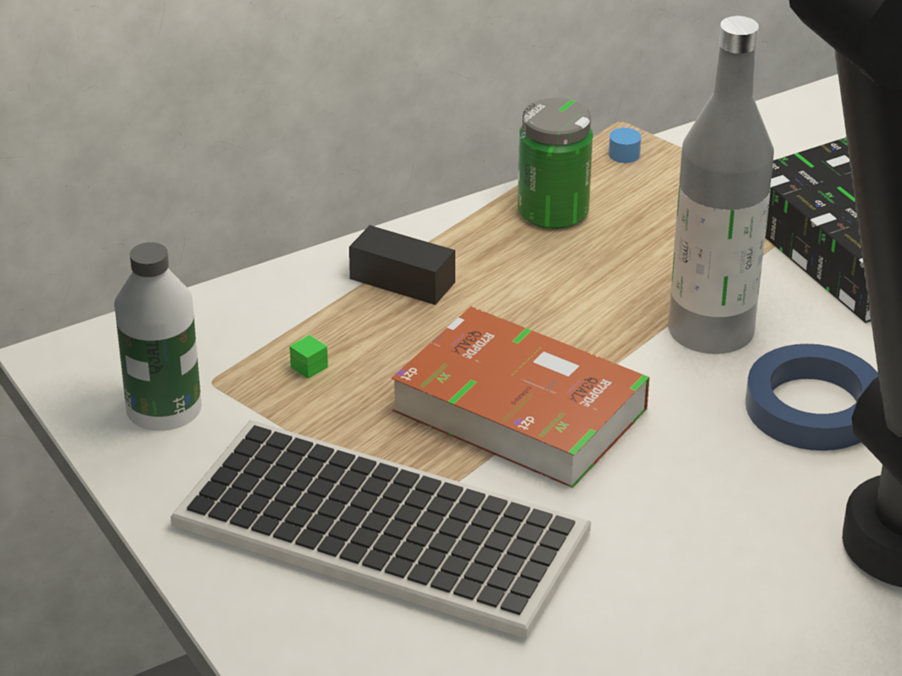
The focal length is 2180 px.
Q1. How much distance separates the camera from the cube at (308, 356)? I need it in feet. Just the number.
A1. 6.1

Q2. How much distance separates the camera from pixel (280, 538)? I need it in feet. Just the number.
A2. 5.5

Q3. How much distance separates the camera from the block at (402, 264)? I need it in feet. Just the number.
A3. 6.3

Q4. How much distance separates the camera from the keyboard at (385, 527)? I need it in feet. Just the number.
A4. 5.5

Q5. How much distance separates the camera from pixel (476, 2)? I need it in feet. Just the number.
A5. 7.8

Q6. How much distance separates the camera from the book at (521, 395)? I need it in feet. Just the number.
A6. 5.9

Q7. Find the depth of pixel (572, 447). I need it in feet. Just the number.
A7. 5.7

